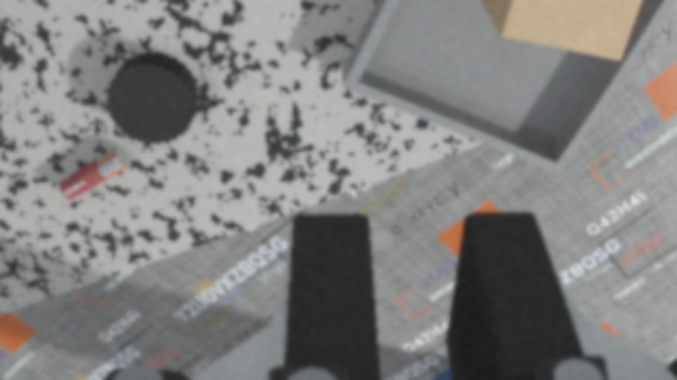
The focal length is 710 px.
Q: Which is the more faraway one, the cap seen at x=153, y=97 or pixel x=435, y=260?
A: pixel x=435, y=260
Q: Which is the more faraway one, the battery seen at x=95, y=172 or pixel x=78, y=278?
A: pixel x=78, y=278
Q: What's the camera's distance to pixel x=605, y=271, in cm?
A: 48.8 cm
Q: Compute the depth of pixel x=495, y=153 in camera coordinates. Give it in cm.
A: 42.6 cm
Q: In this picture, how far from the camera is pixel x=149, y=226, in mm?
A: 454 mm
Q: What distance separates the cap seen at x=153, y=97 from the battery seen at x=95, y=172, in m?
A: 0.069 m
